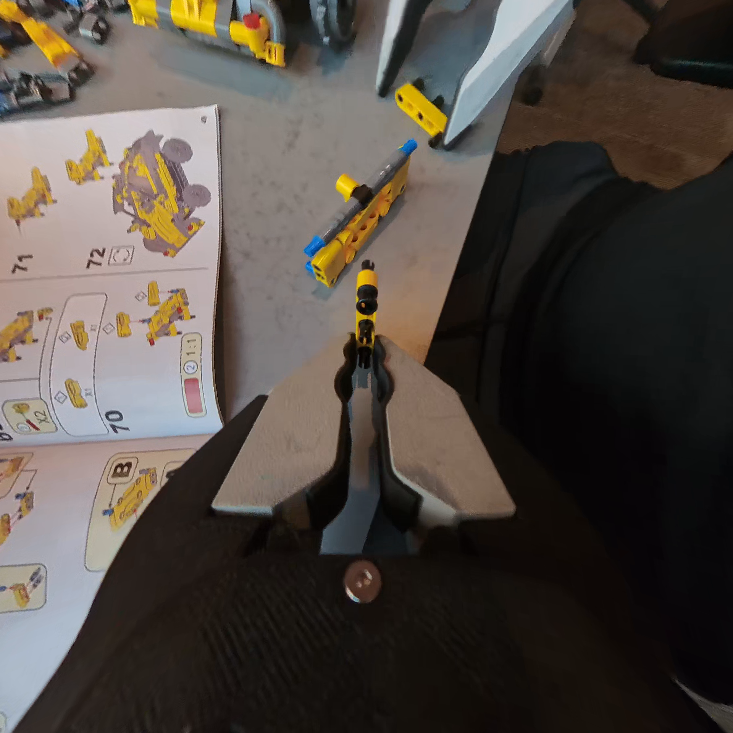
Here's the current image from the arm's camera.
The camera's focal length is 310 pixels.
Input: In this picture, how far from the camera is point (695,453)? Reply in plain English.
Output: Around 13.2 centimeters.
Input: Please report how much more distance separates the camera from point (561,403) than from the glossy yellow plastic beam at (367,280). Reply in plain English.
Output: By about 7.0 centimeters.
Input: Estimate depth: point (302,151). Reply in plain English.
Output: It's roughly 17.2 centimeters from the lens.
Input: Estimate the true distance between point (561,403) and the glossy yellow plastic beam at (367,280). Reply in plain English.
Output: The distance is about 14.6 centimeters.
Input: From the camera, how far is point (32,415)? Reply in plain English.
Output: I'd estimate 13.6 centimeters.
Input: Is point (333,244) more than 30 centimeters from where the picture was taken?
Output: no
Input: Can you estimate how far point (302,151) is from point (691,353)? Reply in plain English.
Output: That's roughly 21.7 centimeters.
